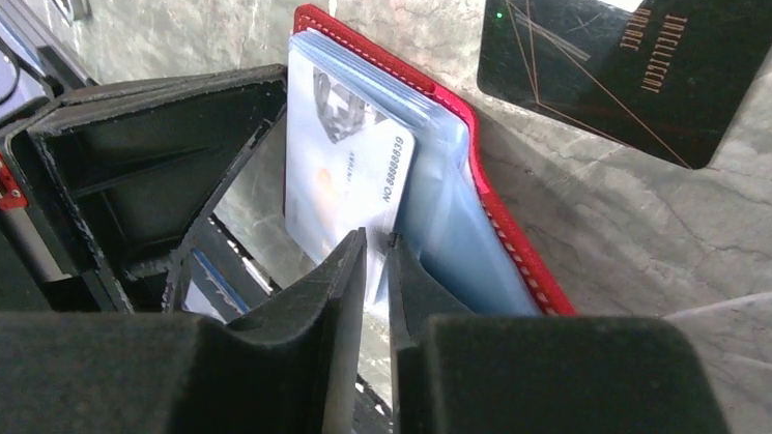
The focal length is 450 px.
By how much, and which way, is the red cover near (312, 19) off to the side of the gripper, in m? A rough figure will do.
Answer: Left 0.02 m.
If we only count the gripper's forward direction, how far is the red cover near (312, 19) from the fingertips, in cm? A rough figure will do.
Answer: About 5 cm.
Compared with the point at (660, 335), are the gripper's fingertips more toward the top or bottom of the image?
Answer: Top.
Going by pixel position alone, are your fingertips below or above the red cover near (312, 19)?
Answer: Below.
